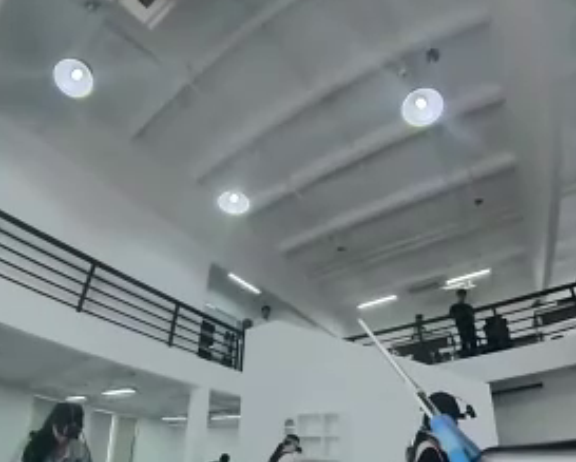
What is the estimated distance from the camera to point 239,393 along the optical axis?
4779 millimetres

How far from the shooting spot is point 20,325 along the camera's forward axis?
2.704 metres

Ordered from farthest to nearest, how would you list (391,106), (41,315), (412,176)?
(412,176)
(391,106)
(41,315)

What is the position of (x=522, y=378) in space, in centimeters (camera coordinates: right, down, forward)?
(390.4, 222.9, 414.6)

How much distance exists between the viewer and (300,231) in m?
6.899

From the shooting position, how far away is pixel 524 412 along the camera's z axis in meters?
3.865

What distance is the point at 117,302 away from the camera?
395.5cm

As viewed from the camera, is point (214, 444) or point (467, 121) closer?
point (467, 121)

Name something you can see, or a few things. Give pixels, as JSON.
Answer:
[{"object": "scissors", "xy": [454, 448]}]

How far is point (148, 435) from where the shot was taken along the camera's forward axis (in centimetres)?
643.5

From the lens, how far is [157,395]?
15.937 feet

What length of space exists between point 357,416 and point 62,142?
18.625ft

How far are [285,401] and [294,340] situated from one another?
0.975 metres

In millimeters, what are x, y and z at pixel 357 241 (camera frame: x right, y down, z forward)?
(1517, 206, 6898)

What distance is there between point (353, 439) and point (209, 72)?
17.587ft

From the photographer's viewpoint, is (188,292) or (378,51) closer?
(378,51)

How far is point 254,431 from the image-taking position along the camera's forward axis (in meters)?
4.140

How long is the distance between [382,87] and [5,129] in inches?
208.48
